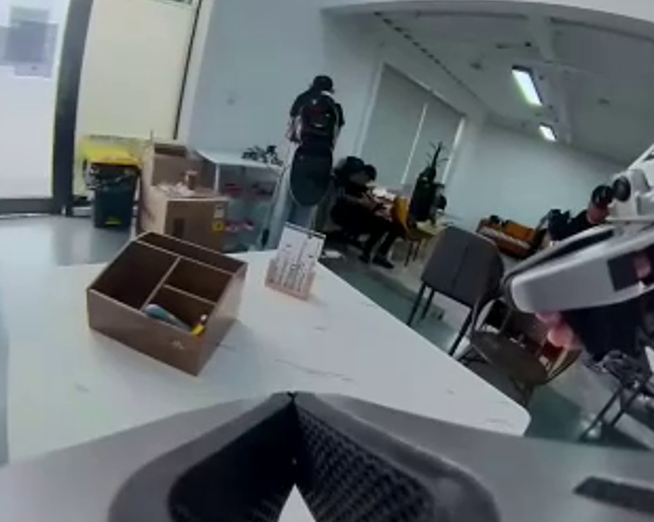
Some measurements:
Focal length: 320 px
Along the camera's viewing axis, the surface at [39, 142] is 183.2 cm out.
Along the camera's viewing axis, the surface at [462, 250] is 170.6 cm out.
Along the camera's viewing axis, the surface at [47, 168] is 196.3 cm out.
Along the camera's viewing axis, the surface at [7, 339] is 105.4 cm out.
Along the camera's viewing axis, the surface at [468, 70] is 417.9 cm out.
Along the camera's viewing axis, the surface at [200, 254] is 51.8 cm out.
